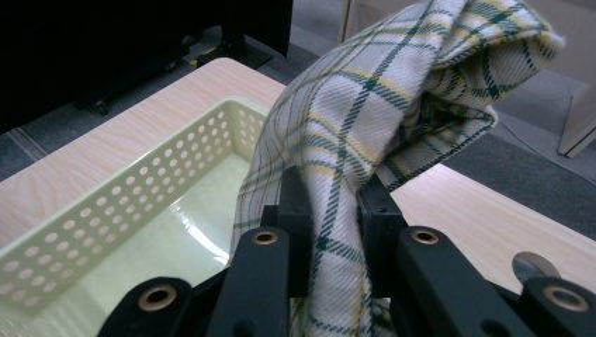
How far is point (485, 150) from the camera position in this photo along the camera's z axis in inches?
54.79

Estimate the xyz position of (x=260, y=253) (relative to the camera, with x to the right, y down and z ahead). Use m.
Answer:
(-0.008, 0.018, 0.065)

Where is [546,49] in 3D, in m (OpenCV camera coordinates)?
(0.067, -0.032, 0.081)

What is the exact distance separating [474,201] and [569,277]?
0.381ft

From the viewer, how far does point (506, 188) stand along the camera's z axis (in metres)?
1.255

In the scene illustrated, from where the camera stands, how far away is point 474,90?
95 millimetres

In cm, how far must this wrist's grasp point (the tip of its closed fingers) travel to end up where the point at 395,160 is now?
3.1

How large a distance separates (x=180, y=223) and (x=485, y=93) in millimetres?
318

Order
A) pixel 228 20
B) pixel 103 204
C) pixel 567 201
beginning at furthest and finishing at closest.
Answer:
pixel 228 20
pixel 567 201
pixel 103 204

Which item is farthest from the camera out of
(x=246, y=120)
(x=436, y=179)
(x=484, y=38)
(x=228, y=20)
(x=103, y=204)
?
(x=228, y=20)

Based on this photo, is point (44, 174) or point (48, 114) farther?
point (48, 114)

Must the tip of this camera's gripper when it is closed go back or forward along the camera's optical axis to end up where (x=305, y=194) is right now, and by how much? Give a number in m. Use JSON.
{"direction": "back", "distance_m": 0.028}

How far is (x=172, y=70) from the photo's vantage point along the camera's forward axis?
162.8 centimetres

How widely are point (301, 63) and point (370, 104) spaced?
1790 mm

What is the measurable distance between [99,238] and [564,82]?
2341 millimetres

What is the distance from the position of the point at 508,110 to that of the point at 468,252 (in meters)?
1.597

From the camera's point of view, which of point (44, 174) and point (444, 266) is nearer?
point (444, 266)

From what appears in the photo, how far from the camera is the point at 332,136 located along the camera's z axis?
0.270 ft

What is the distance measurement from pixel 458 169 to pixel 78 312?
1377mm

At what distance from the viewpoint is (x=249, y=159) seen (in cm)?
39.2

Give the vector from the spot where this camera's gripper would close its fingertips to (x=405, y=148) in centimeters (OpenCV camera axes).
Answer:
(3.3, -1.4, 0.6)

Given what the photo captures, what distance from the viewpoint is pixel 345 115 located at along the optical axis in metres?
0.082

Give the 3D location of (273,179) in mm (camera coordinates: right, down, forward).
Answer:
(-11, 5, 135)

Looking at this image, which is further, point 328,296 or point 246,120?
point 246,120

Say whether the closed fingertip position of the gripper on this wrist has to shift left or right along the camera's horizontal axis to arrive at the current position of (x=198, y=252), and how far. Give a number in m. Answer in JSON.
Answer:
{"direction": "left", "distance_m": 0.112}

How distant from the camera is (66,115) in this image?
51.58 inches

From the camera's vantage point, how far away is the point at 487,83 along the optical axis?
92 millimetres
